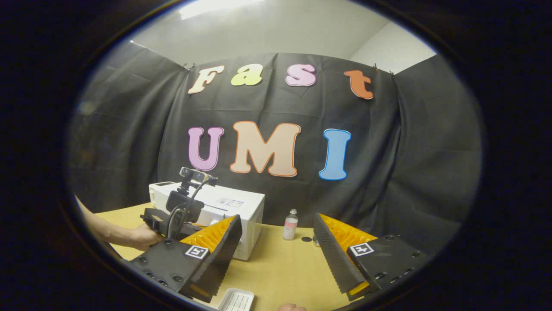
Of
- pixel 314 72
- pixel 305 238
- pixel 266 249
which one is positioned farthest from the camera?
pixel 314 72

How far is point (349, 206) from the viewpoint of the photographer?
0.708 m

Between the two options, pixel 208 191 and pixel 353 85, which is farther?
pixel 353 85

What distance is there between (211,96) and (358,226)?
55.45 inches

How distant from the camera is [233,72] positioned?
30.93 inches

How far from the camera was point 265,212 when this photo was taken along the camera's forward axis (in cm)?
75.4

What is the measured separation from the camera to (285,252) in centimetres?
48.5

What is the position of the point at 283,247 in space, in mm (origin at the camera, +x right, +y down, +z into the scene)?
(29, 471, 527)

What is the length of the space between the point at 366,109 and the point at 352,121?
0.145 metres

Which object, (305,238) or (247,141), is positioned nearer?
(305,238)

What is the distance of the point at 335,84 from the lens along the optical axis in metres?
0.696

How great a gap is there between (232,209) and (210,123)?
656mm

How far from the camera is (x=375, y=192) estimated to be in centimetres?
67.5

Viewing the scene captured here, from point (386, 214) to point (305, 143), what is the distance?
2.360 ft

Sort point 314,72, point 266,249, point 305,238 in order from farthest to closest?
point 314,72, point 305,238, point 266,249

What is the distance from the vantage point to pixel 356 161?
2.286ft

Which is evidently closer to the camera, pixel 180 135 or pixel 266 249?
pixel 266 249

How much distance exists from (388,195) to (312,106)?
0.766 m

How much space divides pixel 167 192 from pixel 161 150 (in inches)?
26.14

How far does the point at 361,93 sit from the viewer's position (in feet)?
2.191

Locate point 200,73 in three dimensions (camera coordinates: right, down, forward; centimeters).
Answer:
(-65.2, -81.9, 82.3)

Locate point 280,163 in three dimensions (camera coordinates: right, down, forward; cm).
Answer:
(1.5, 3.3, 74.5)

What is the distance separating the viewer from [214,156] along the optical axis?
0.797 m
